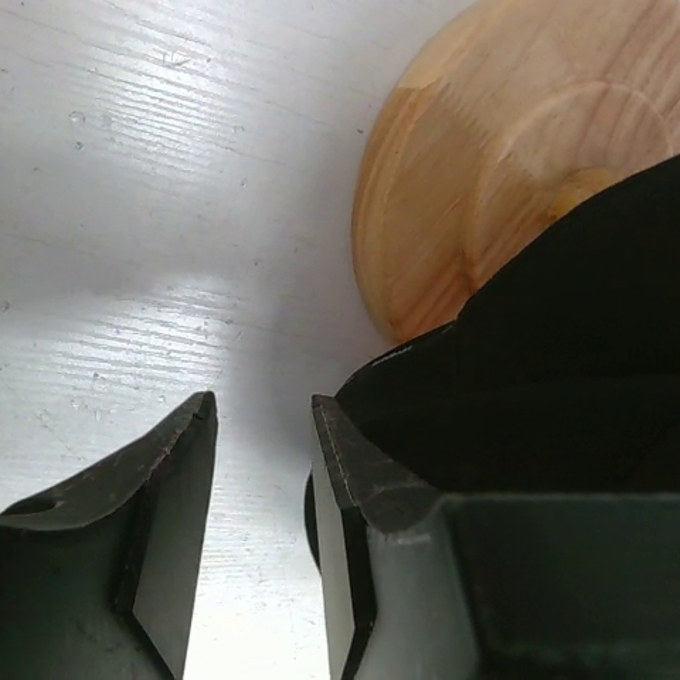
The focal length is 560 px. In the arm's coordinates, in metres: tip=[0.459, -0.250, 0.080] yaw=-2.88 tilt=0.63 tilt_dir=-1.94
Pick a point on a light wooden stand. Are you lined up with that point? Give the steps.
Light wooden stand: at (537, 102)
Spot straight below the gripper: (205, 337)
Error right in the image ~ 0.105 m
Error up in the image ~ 0.078 m
Image right, in the arm's axes = (cos(yaw), sin(yaw)) = (cos(-2.88), sin(-2.88)) = (-0.966, -0.259)
Image up, in the arm's axes = (-sin(yaw), cos(yaw)) = (0.259, -0.966)
Move = error right * image right + error up * image up = 0.105 * (-0.966, -0.259) + 0.078 * (0.259, -0.966) = (-0.081, -0.103) m
Goal = tip + move = (0.459, -0.250) + (-0.081, -0.103) = (0.378, -0.353) m
Distance to move = sqrt((-0.081)**2 + (-0.103)**2) = 0.131 m
Lined up (within 0.02 m)? 0.131 >= 0.02, so no
